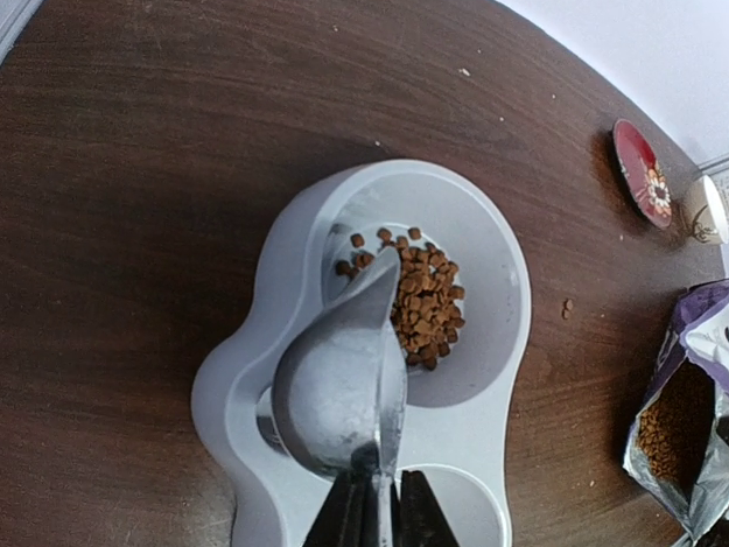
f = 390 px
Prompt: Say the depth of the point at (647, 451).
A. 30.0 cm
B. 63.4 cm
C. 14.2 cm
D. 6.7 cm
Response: A

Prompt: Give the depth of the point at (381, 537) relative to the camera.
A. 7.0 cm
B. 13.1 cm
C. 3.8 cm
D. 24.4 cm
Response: A

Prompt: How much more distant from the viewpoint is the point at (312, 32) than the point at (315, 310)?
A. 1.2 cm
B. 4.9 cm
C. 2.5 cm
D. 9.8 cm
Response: D

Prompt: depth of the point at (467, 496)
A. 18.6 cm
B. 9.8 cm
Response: A

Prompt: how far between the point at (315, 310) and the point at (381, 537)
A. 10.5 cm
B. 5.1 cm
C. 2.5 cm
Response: A

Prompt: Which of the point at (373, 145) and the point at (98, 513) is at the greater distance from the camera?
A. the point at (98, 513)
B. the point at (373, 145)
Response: B

